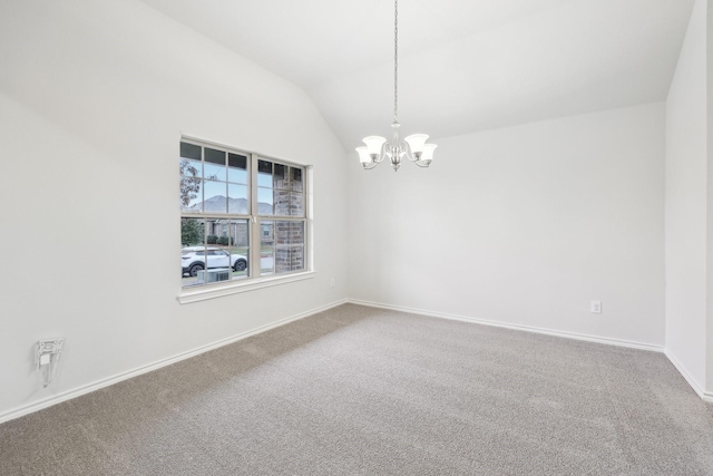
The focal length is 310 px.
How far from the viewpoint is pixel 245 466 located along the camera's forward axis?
1541 millimetres

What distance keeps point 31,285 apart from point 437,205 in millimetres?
3853

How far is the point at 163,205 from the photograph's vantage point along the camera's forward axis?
2639 millimetres

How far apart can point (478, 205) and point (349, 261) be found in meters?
2.08

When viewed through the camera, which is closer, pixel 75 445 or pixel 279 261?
pixel 75 445

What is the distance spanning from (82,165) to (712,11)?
430cm

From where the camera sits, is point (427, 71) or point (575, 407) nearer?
point (575, 407)

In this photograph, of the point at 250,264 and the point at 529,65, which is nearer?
the point at 529,65

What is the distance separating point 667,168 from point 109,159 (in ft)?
15.5

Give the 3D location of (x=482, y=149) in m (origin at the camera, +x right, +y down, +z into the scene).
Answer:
(1.54, -1.07, 3.77)

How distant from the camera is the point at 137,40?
7.98 ft

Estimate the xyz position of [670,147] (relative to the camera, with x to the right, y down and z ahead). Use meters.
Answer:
(2.81, -0.81, 2.78)

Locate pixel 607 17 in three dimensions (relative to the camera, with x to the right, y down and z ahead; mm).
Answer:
(1948, -1711, 2406)

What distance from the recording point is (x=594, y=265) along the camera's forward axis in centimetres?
321

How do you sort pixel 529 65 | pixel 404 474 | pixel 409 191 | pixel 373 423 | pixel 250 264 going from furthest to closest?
pixel 409 191, pixel 250 264, pixel 529 65, pixel 373 423, pixel 404 474

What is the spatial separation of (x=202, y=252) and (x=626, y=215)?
13.8 ft

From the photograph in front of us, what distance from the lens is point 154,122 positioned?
257cm

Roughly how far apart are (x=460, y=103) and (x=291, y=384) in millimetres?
3289

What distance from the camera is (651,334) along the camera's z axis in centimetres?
299

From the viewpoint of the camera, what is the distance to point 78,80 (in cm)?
216

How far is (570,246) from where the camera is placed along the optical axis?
10.9 ft

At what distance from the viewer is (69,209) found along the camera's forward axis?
2.12m

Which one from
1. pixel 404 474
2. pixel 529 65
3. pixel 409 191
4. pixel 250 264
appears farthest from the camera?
pixel 409 191
